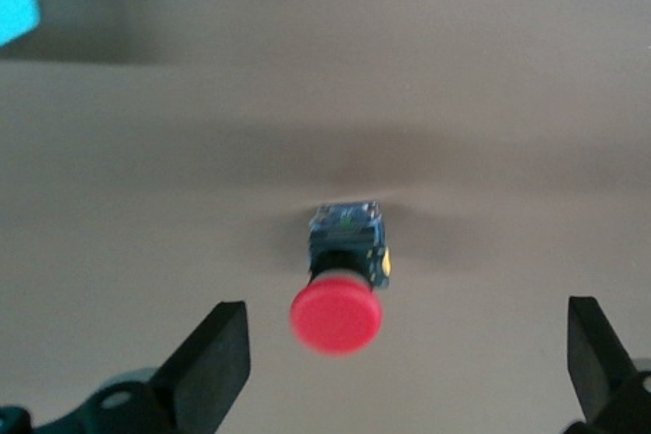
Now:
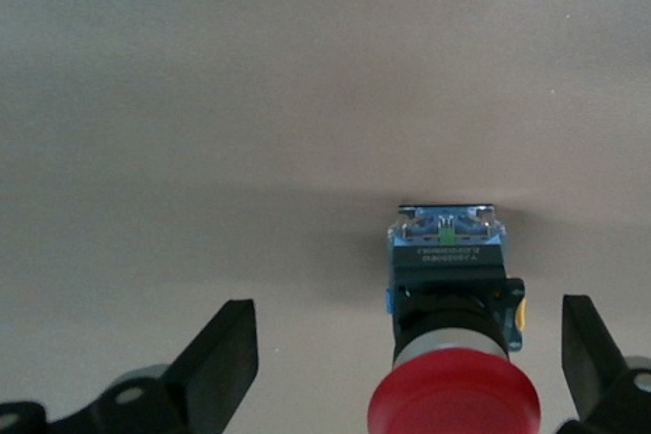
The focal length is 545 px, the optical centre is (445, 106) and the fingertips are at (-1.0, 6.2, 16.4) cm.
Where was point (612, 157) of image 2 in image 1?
[449, 167]
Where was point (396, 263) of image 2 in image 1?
[316, 239]
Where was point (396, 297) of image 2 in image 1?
[315, 258]
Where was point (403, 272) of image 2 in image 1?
[319, 244]
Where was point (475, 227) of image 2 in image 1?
[363, 216]
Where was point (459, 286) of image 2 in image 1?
[352, 250]
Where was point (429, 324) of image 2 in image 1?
[329, 270]
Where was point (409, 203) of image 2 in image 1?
[326, 203]
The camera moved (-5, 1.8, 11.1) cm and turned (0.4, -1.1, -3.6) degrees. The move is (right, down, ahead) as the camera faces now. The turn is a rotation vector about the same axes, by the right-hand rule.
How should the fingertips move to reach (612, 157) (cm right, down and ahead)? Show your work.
Same point in image 1: (449, 167)
Lens distortion: small
Without the rotation = (449, 167) rotated by (-0.4, 1.1, 3.6) degrees = (456, 171)
Disparity in x = 456 - 612 = -156 px
Pixels from centre = 456 - 445 = 11 px
Depth = (focal length · move right - pixels from centre · move ahead) / disparity = (545 · (-5) - 11 · 11.1) / (-156) = (-2725 - 122.1) / (-156) = -2847.1 / (-156) = 18.3 cm
Right of the camera = (x - centre x) · depth / focal length = (612 - 445) · 18.3 / 545 = 5.6 cm
Down from the camera = (y - centre y) · depth / focal length = (157 - 106) · 18.3 / 545 = 1.7 cm
From the fingertips = (right, down, depth) - fingertips = (5.6, 1.7, 18.3) - (-1.0, 6.2, 16.4) = (6.6, -4.5, 1.9) cm
Between the fingers? no
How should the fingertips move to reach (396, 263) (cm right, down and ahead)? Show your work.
Same point in image 1: (316, 239)
Lens distortion: small
Without the rotation = (316, 239) rotated by (-0.4, 1.1, 3.6) degrees = (319, 234)
Disparity in x = 319 - 396 = -77 px
Pixels from centre = 319 - 445 = -126 px
Depth = (focal length · move right - pixels from centre · move ahead) / disparity = (545 · (-5) - (-126) · 11.1) / (-77) = (-2725 - (-1398.6)) / (-77) = -1326.4 / (-77) = 17.2 cm
Right of the camera = (x - centre x) · depth / focal length = (396 - 445) · 17.2 / 545 = -1.5 cm
Down from the camera = (y - centre y) · depth / focal length = (263 - 106) · 17.2 / 545 = 5.0 cm
From the fingertips = (right, down, depth) - fingertips = (-1.5, 5.0, 17.2) - (-1.0, 6.2, 16.4) = (-0.5, -1.2, 0.8) cm
Between the fingers? maybe
